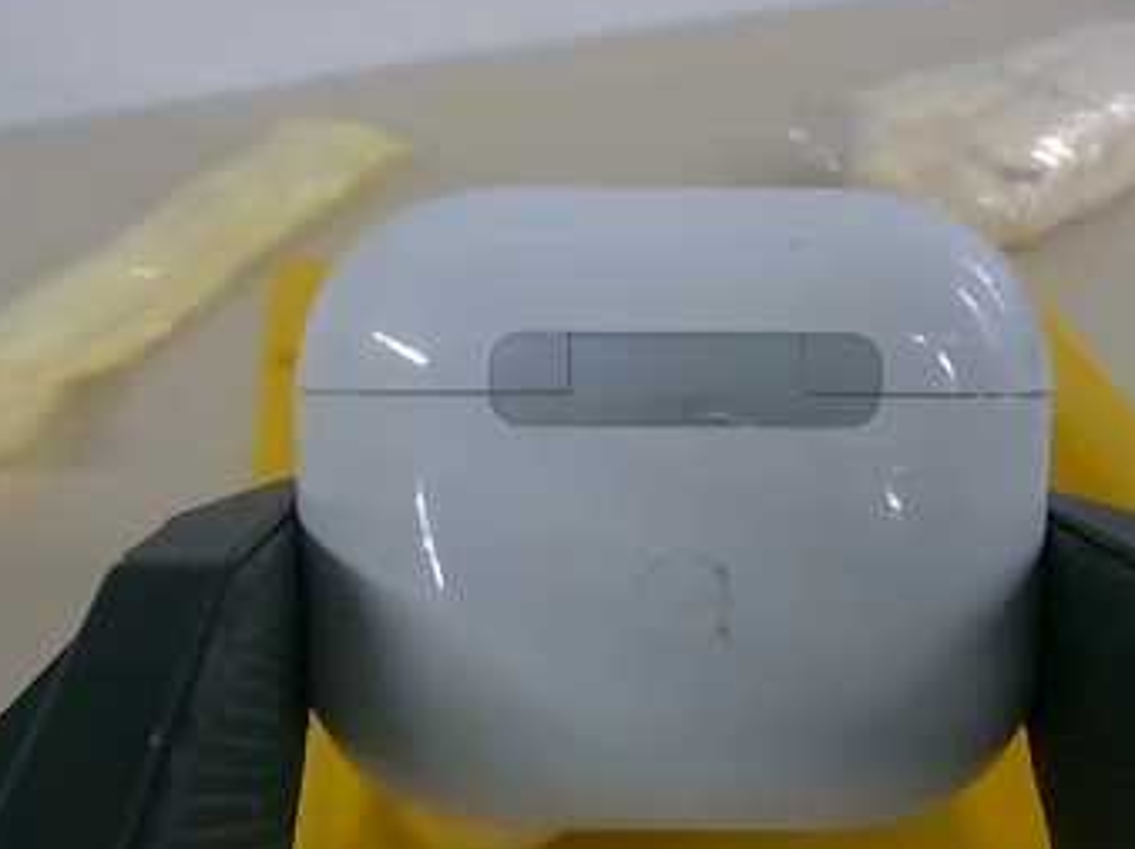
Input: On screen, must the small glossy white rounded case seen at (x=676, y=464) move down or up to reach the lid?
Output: up
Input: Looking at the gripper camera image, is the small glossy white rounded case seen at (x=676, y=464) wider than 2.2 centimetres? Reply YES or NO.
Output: YES.
